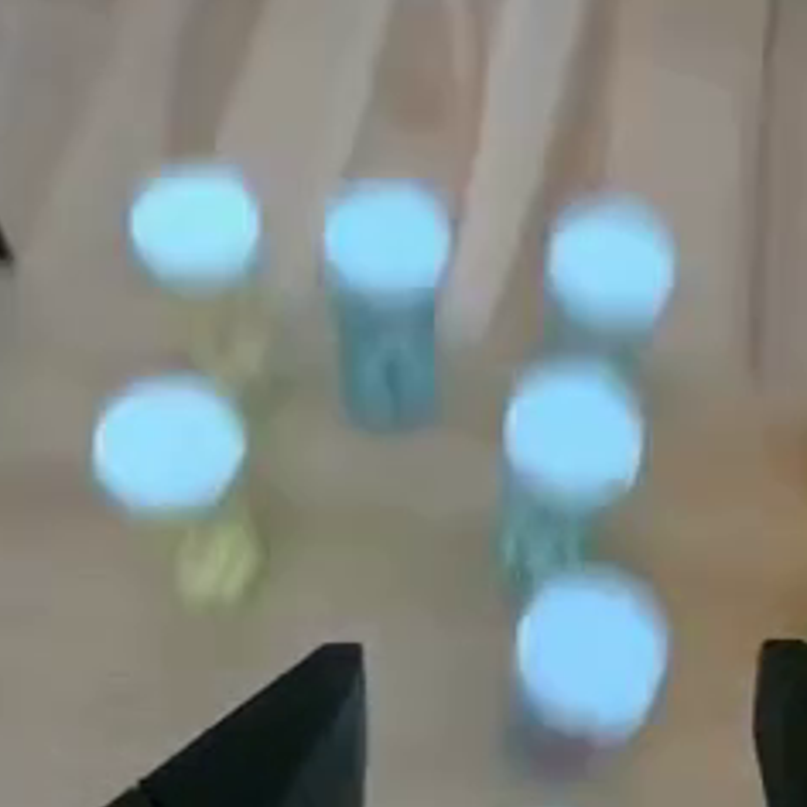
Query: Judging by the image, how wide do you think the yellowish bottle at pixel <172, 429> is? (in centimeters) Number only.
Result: 2.2
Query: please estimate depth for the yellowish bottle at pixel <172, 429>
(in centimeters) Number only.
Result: 20.8
